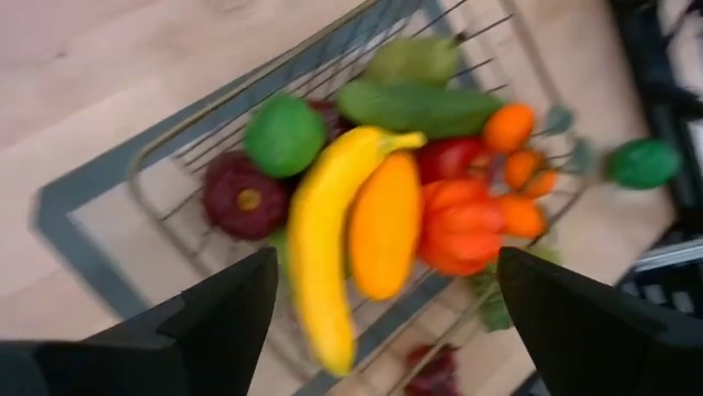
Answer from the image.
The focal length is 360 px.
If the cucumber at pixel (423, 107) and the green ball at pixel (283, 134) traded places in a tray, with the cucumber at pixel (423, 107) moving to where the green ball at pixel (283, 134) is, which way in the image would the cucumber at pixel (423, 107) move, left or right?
left
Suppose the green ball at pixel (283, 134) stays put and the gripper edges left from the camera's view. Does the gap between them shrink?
yes
